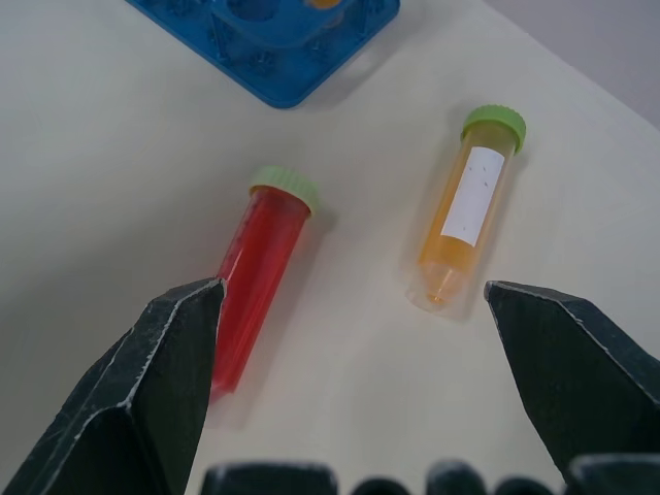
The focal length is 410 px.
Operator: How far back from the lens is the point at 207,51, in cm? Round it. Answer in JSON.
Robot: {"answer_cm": 25}
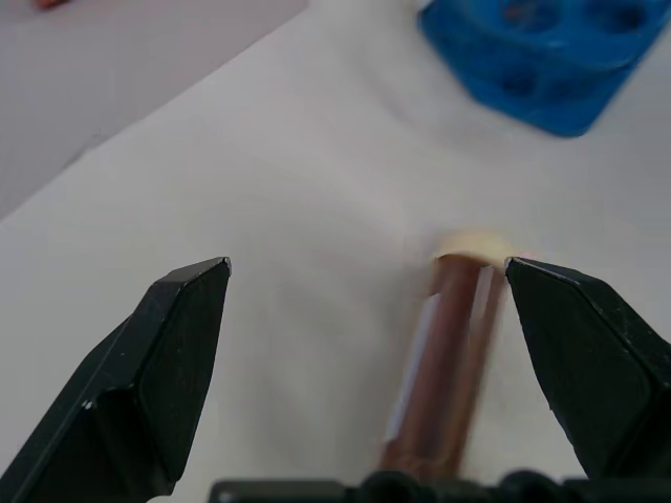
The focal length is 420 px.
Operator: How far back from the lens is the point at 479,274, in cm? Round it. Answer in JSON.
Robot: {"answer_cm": 16}
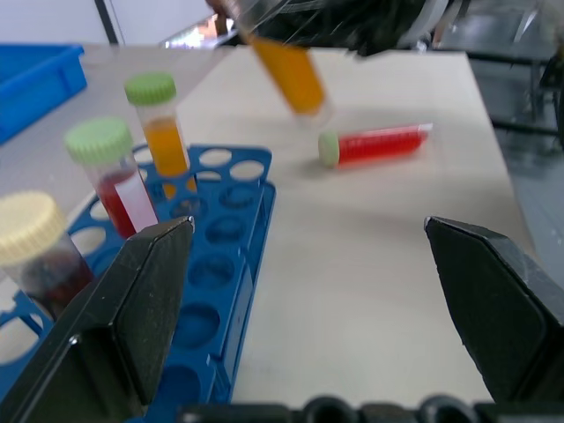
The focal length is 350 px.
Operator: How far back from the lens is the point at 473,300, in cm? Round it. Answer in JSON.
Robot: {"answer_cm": 8}
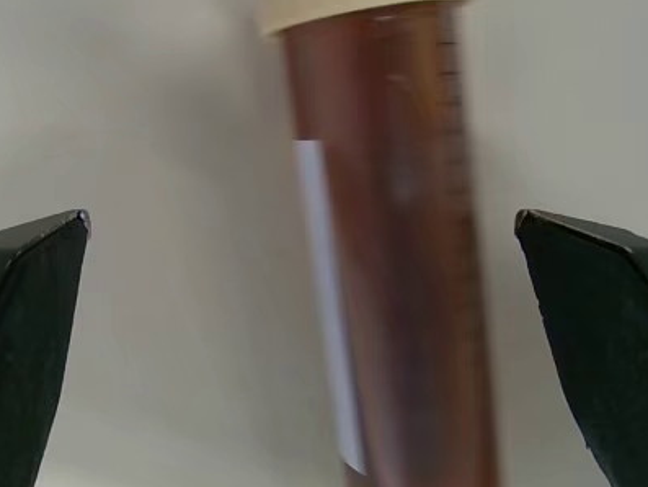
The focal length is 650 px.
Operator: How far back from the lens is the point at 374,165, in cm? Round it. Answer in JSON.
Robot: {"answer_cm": 10}
